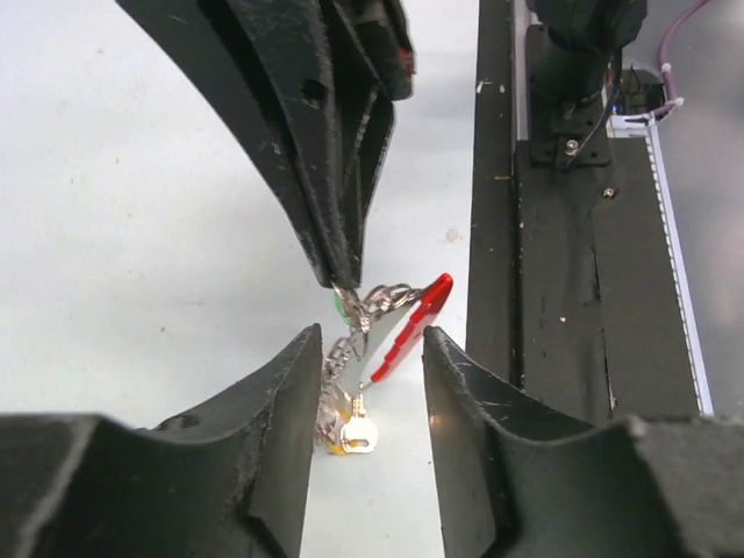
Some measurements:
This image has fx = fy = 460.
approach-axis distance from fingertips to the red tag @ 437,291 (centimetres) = 5
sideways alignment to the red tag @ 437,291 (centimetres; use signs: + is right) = 3
